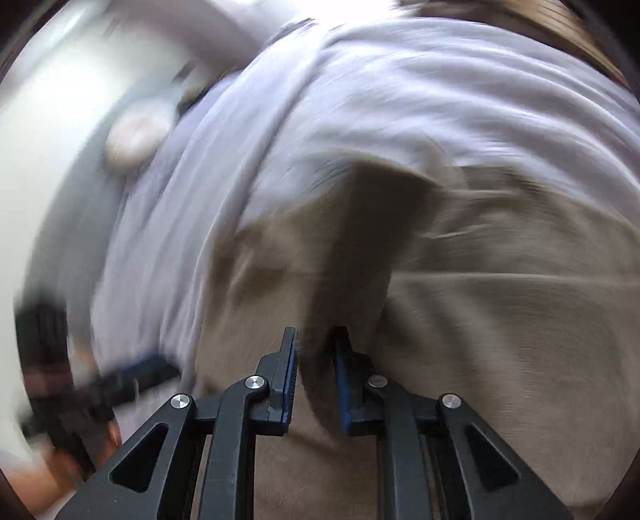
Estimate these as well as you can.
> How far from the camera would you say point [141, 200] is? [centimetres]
70.4 cm
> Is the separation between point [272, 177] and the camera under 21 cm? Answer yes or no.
No
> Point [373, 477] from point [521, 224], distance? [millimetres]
189 mm
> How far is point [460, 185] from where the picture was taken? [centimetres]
14.6 cm
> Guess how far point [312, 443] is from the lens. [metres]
0.148 m
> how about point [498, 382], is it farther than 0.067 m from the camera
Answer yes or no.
Yes
